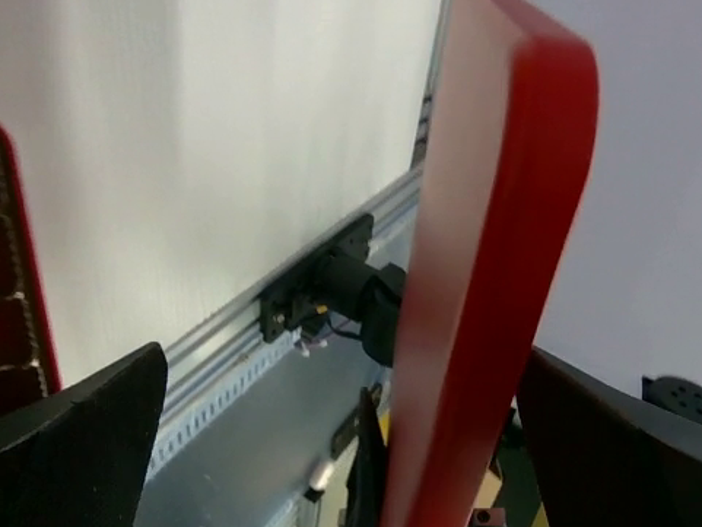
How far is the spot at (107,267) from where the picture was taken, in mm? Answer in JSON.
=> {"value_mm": 366}
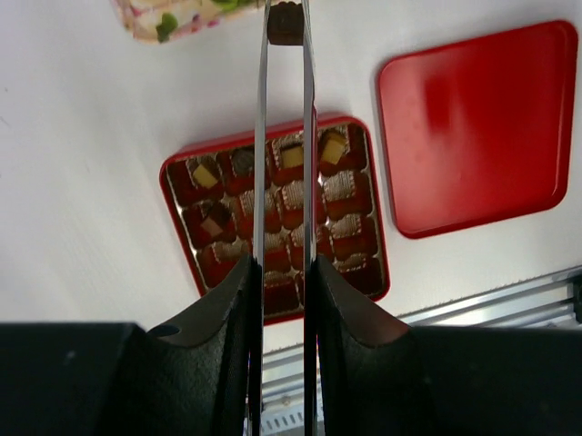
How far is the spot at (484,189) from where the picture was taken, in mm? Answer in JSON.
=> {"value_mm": 378}
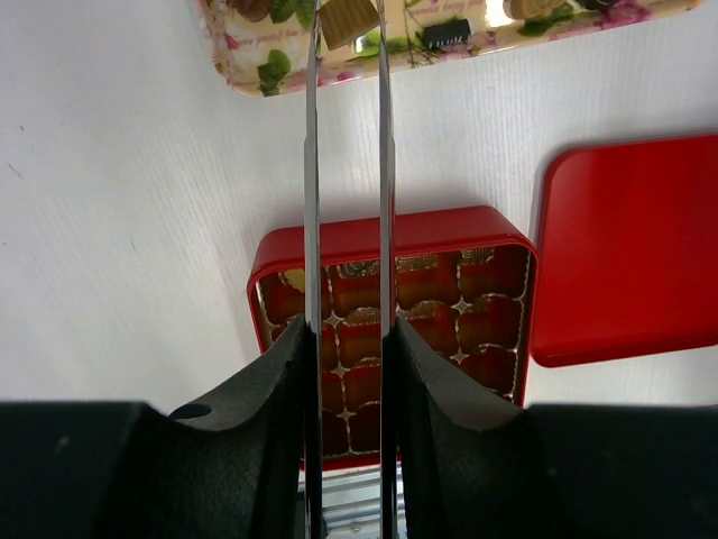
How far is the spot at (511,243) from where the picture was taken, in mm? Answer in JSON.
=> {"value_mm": 264}
